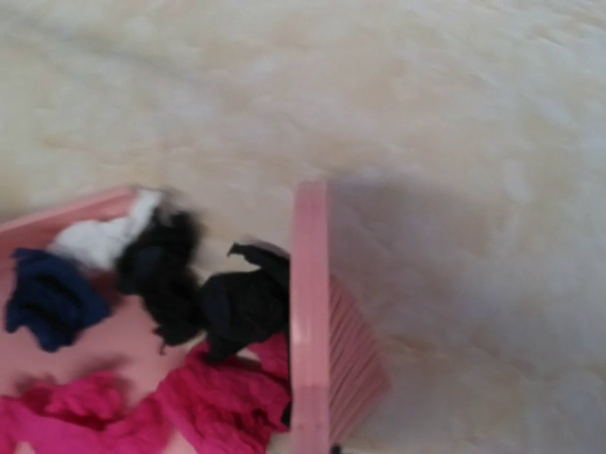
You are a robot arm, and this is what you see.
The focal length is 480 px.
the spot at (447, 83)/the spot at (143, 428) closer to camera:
The spot at (143, 428).
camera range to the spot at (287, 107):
253 mm.
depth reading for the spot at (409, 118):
255 mm.
